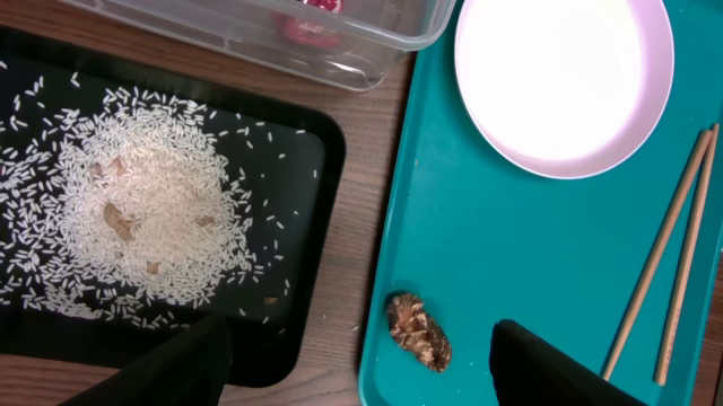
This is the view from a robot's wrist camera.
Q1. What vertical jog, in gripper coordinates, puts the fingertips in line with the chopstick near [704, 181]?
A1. 5.3 centimetres down

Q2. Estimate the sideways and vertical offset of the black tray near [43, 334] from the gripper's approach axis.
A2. 21.4 centimetres left; 11.4 centimetres down

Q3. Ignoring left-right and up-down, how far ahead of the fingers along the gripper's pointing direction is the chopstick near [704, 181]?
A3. 23.3 centimetres

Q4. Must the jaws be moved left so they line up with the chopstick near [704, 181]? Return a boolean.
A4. false

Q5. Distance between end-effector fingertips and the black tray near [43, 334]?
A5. 26.7 centimetres

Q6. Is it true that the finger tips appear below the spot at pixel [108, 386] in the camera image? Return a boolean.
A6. false

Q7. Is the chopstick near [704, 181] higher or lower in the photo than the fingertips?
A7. higher

